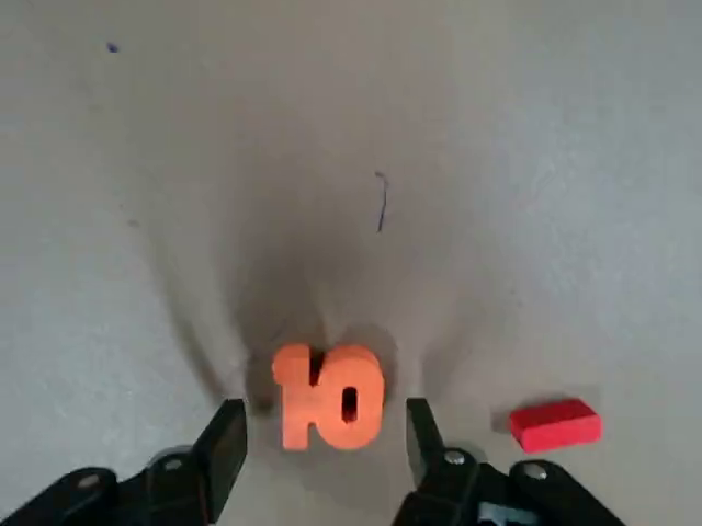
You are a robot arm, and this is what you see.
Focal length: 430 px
> depth of the spot at pixel (49,326)
(1) 0.069 m
(2) 0.151 m
(3) 0.031 m
2
> From the spot at pixel (49,326), how far is the spot at pixel (126,398)?
(1) 0.012 m
(2) 0.021 m
(3) 0.038 m
(4) 0.067 m
3
> Distance of the spot at pixel (185,218) from the lens?
(1) 0.146 m
(2) 0.074 m
(3) 0.019 m
(4) 0.038 m
1
> Need depth of the spot at pixel (158,332) from the camera.
(1) 0.746 m
(2) 1.641 m
(3) 0.154 m
(4) 0.339 m
3
> Measure how far the spot at pixel (374,71) and the spot at pixel (185,218) are from each other.
(1) 0.022 m
(2) 0.012 m
(3) 0.081 m
(4) 0.042 m
3
> What's the distance to the spot at pixel (253,296) from the camera position?
(1) 0.078 m
(2) 0.154 m
2
